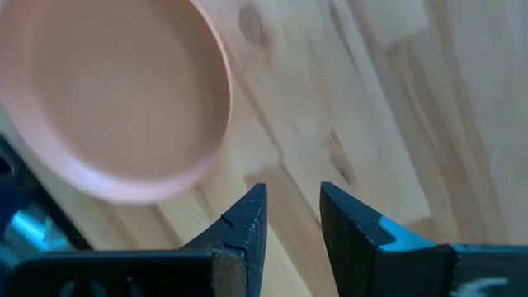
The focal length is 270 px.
How much lateral travel brings the tool tip in line with the terracotta plate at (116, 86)? [m] Probably 0.136m to the left.
How far forward is the terracotta plate, measured from the fingertips along where the gripper points? [m] 0.126m ahead.
How far should the fingers shift up or down, in the wrist frame, to be in line with the terracotta plate? [m] Around 0.028m up, I think.
